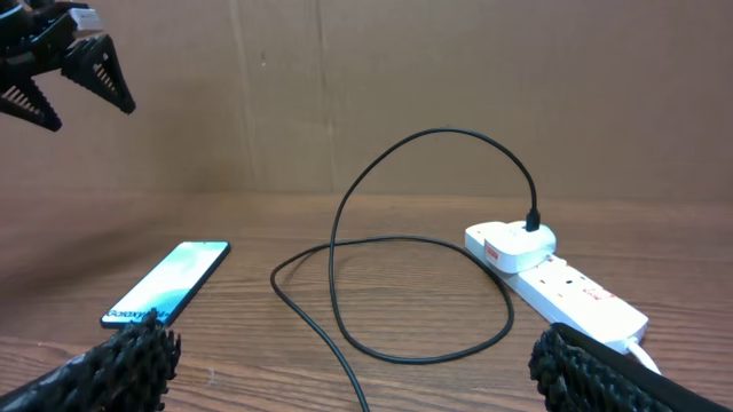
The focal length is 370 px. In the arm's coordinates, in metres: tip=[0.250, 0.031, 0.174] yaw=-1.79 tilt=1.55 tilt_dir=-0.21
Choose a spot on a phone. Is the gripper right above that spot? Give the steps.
Phone: pixel (164, 292)
Going straight down, the gripper lands: below the picture
Error right in the picture ≈ -0.235 m
Error up in the picture ≈ 0.256 m
Picture right, in the arm's axes = (cos(yaw), sin(yaw)) = (cos(-1.79), sin(-1.79)) = (-0.217, -0.976)
Picture up, in the arm's axes = (-sin(yaw), cos(yaw)) = (0.976, -0.217)
Move = error right × picture right + error up × picture up = -0.235 × (-0.217, -0.976) + 0.256 × (0.976, -0.217) = (0.301, 0.174) m
New position = tip + move = (0.250, 0.031) + (0.301, 0.174) = (0.551, 0.205) m
Distance to move = √(0.301² + 0.174²) = 0.348 m
Lined up (within 0.02 m)? 0.348 ≥ 0.02, so no
